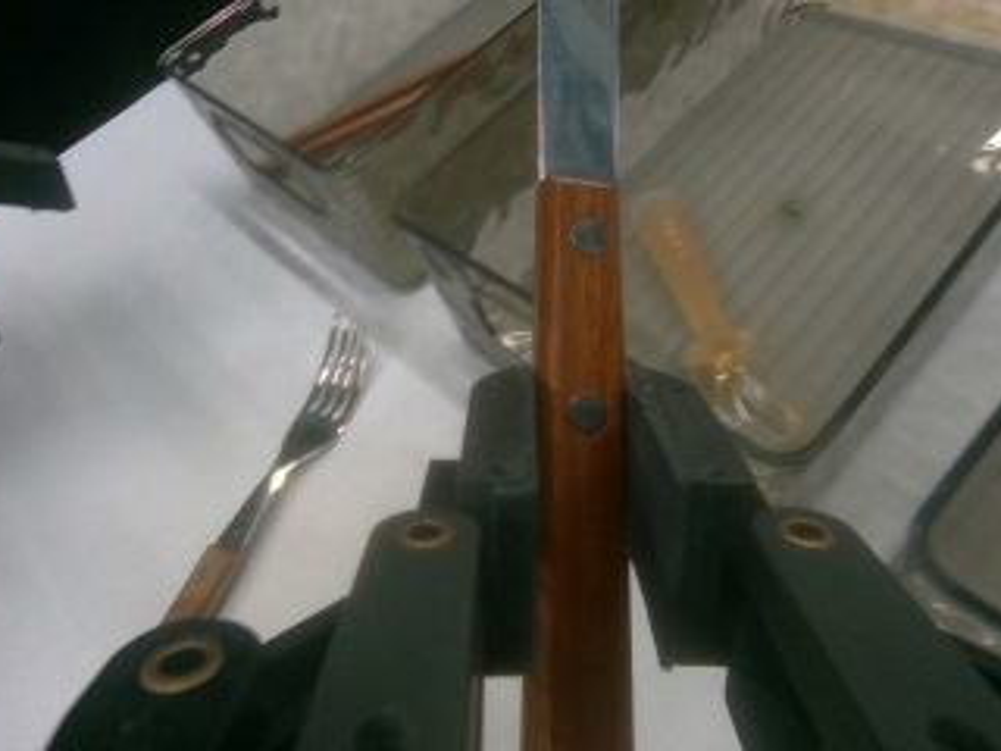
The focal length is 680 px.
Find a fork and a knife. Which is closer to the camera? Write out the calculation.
Fork: at (323, 414), depth ~ 28.1 cm
Knife: at (577, 680), depth ~ 8.3 cm
Comparison: 8.3 < 28.1
Answer: knife
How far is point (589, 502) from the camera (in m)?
0.086
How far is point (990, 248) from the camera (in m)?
0.190
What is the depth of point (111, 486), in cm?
29.2
